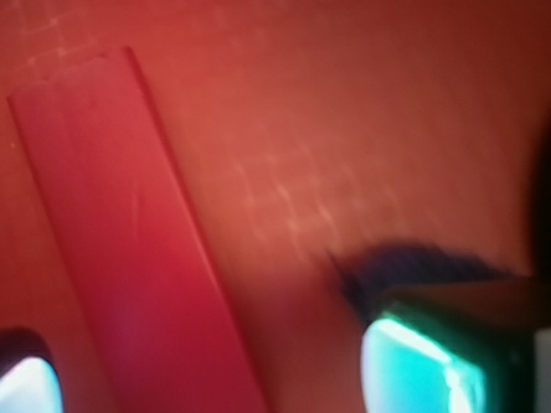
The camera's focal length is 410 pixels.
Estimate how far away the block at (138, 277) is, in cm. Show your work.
Real size ≈ 2.7 cm
Opposite edges: (80, 300), (205, 251)
Apparent size = √((205 - 80)² + (300 - 251)²) = 134 px
Distance from the camera = focal length × real size / apparent size = 410 × 2.7 / 134 = 8.3 cm
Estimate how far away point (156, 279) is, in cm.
8.4
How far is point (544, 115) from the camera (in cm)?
10.2
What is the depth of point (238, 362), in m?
0.083
